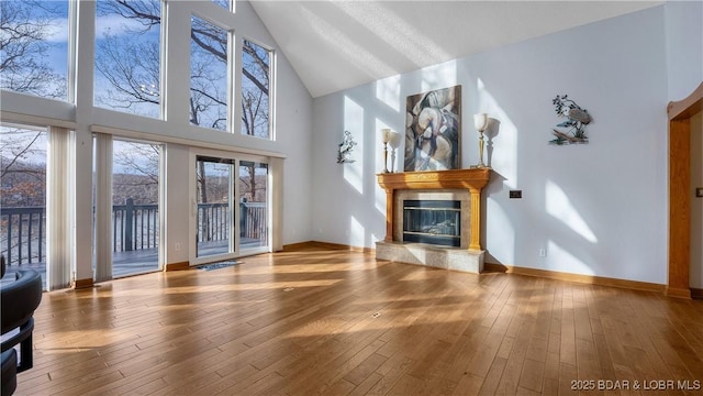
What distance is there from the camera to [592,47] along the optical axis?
406 cm

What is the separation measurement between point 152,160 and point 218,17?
2.83 meters

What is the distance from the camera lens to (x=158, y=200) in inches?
185

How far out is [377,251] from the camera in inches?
220

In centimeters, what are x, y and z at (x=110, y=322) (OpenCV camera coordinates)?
(-224, 116, 277)

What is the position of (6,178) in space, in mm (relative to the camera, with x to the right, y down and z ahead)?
(-4048, -225, 3498)

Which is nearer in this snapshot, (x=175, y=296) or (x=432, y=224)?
(x=175, y=296)

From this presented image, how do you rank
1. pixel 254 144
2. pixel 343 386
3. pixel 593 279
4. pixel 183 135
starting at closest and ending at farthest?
pixel 343 386, pixel 593 279, pixel 183 135, pixel 254 144

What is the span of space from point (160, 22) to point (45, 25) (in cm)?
142

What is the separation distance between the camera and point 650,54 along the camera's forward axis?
12.2ft

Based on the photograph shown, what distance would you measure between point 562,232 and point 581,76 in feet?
7.16

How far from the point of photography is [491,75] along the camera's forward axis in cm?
483

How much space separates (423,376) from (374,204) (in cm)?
435

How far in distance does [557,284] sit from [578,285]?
0.83ft

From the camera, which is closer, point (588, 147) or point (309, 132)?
point (588, 147)

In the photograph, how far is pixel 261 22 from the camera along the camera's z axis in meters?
6.14

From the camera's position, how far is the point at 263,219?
6.30m

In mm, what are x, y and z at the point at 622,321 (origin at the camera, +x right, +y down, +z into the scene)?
(2562, 1169, 2824)

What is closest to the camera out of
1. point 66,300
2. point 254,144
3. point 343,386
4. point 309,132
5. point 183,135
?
point 343,386

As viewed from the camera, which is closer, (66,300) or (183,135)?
(66,300)

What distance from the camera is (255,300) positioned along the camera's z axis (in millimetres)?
3359

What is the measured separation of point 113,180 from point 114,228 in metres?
0.76

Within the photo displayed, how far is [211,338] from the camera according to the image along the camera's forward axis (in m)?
2.48
